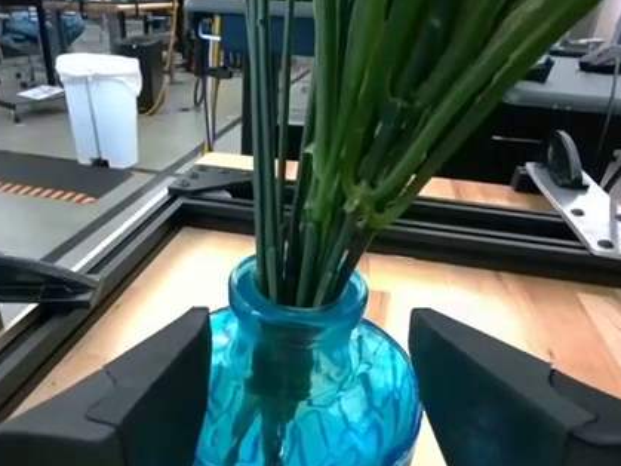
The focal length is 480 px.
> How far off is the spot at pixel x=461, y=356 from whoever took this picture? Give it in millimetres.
85 mm
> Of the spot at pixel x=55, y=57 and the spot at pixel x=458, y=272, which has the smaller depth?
the spot at pixel x=458, y=272
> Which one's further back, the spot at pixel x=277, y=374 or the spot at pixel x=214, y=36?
the spot at pixel x=214, y=36
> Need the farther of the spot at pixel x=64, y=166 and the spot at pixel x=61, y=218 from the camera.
the spot at pixel x=64, y=166
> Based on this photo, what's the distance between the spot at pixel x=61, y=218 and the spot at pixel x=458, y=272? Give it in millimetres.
2197 mm
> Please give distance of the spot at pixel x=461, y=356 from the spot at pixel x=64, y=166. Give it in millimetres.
3009 mm
